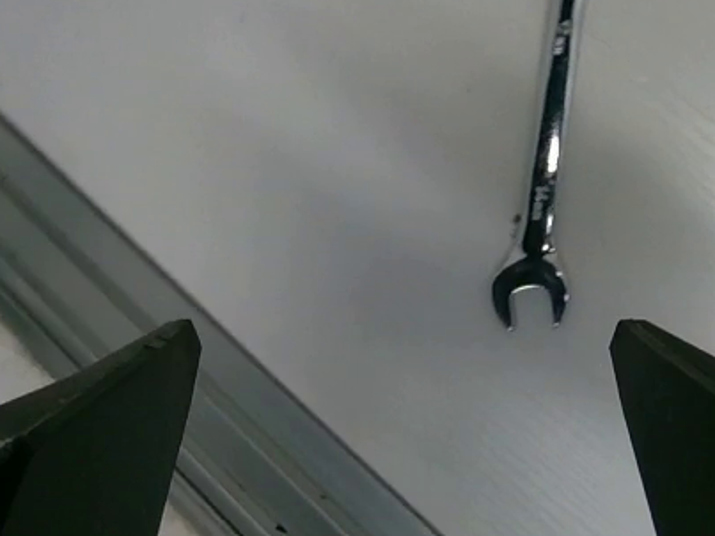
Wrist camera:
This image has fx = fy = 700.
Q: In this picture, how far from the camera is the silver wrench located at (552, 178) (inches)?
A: 9.7 in
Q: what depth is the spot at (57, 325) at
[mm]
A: 368 mm
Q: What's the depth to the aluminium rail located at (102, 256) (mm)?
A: 351 mm
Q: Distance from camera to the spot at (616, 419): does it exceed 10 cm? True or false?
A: true
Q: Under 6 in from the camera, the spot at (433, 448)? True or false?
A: false
